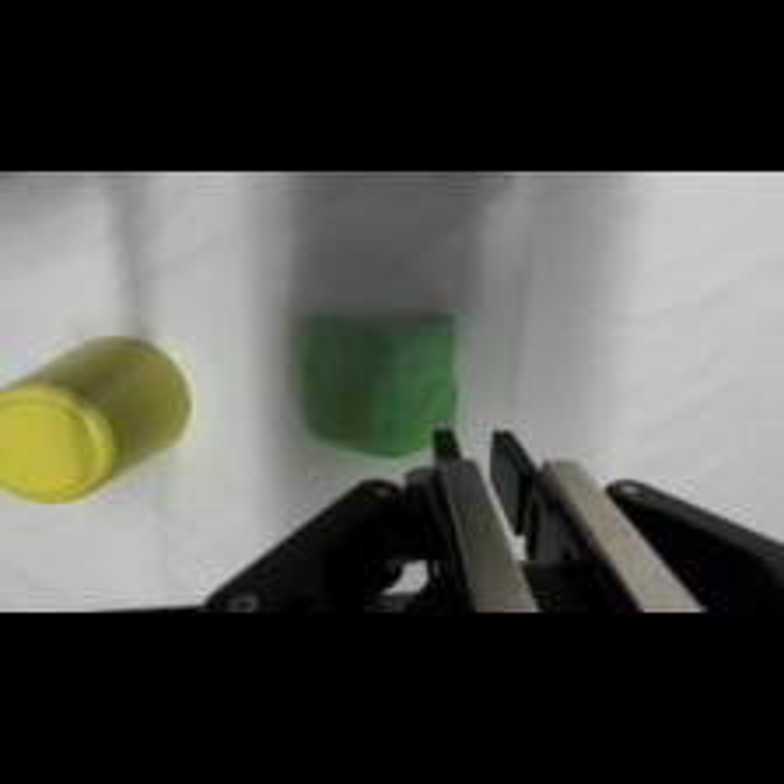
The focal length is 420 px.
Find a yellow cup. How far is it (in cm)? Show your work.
Position in the image: (106, 407)
Opposite edges: (56, 365), (115, 473)
Size in the image = sqrt((115 - 56)^2 + (473 - 365)^2) = 123 px
True size ≈ 5.8 cm
Depth = focal length * true size / size in the image = 420 * 5.8 / 123 = 19.8 cm
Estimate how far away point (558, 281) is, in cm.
28.0
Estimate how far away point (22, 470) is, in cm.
19.2
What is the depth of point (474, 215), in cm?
26.2
